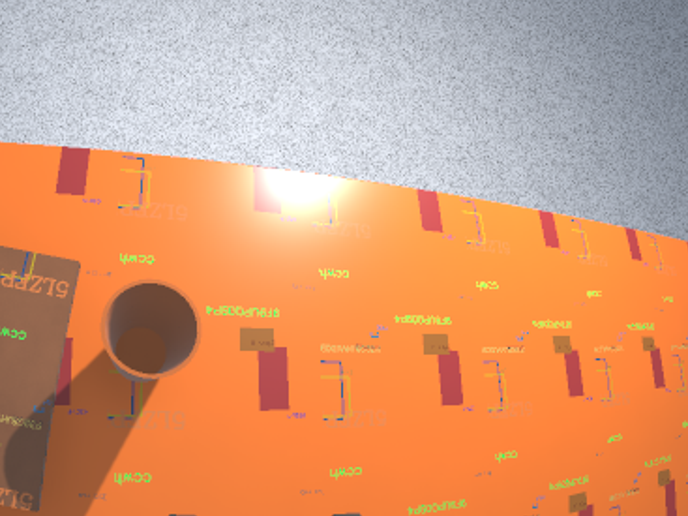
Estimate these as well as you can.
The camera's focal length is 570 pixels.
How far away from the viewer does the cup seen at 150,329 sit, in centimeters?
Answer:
Around 43.9 cm.
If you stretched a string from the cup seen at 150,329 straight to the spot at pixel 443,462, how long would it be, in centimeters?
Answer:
Around 29.8 cm.
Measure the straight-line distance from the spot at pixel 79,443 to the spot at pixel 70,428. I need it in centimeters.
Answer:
Around 1.4 cm.
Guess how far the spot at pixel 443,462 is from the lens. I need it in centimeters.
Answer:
Around 51.4 cm.
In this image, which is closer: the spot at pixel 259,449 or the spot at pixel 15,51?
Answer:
The spot at pixel 259,449.
